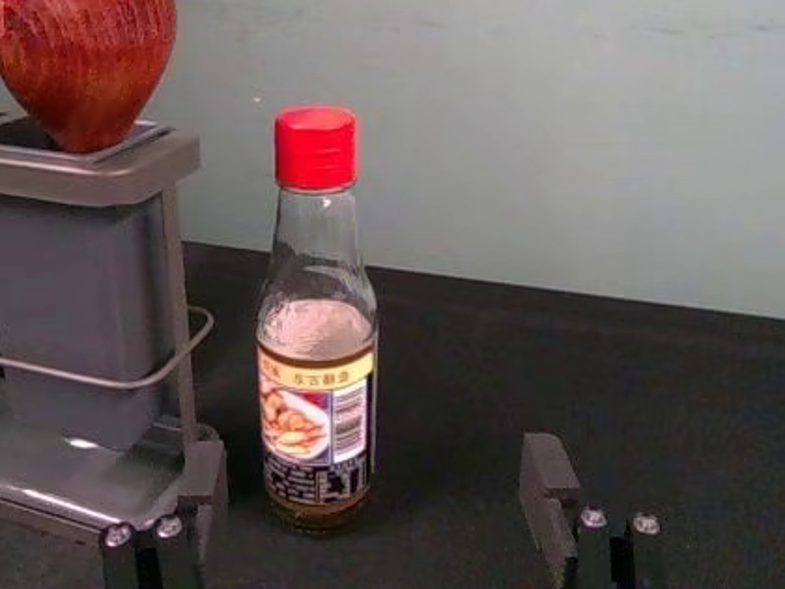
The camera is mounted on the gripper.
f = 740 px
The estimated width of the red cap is 28 millimetres.
